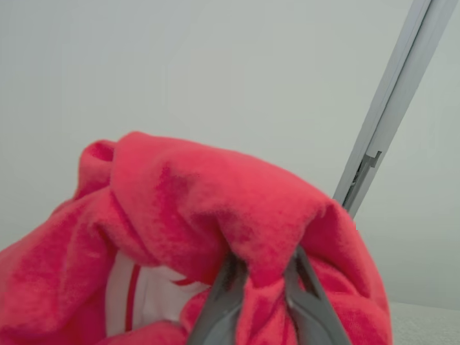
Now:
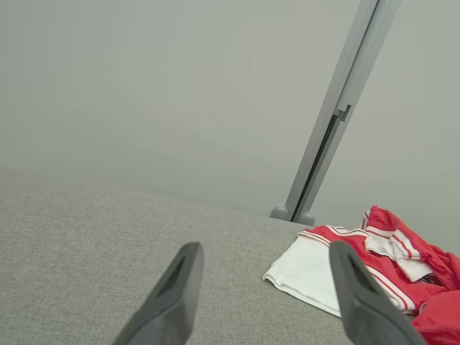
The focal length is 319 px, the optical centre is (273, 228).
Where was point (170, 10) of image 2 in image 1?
[191, 63]
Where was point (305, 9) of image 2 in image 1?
[337, 54]
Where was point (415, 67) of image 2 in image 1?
[452, 107]
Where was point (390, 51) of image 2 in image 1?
[426, 92]
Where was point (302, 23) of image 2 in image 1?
[333, 69]
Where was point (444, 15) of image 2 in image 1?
out of view
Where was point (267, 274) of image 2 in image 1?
out of view
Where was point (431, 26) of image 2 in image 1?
out of view
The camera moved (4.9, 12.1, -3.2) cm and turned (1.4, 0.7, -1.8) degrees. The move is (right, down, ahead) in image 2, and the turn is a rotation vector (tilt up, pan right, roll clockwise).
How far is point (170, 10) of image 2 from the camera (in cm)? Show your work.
Match in image 1: (191, 63)
Lens distortion: too large to triangulate
Depth by eye ≈ 53.8 cm
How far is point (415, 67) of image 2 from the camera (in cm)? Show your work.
Match in image 1: (452, 107)
Lens distortion: small
With the camera's turn undone = (452, 107) rotated by (-1.4, -0.7, 1.8) degrees = (449, 122)
Shift in y = 122 − 67 = 55 px
Pixels from centre = 122 − 228 = -106 px
Depth = (focal length × move down − pixels from centre × move ahead) ÷ shift = (319 × 12.1 − (-106) × (-3.2)) ÷ 55 = (3859.9 − 339.2) ÷ 55 = 3520.7 ÷ 55 = 64.0 cm
